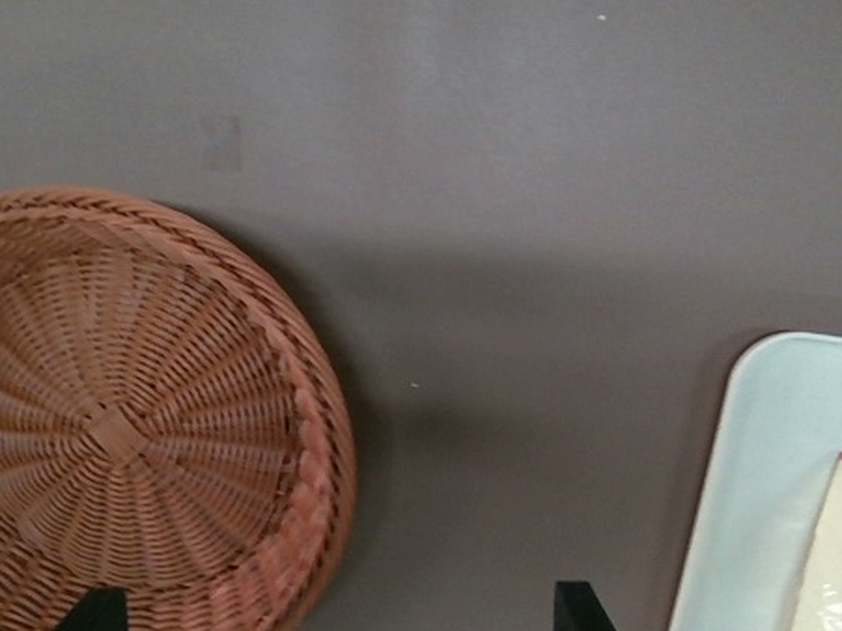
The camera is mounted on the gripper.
* **lateral correction for the basket at pixel 96,432:** left
* **fingertip approach distance the basket at pixel 96,432:** 273 mm
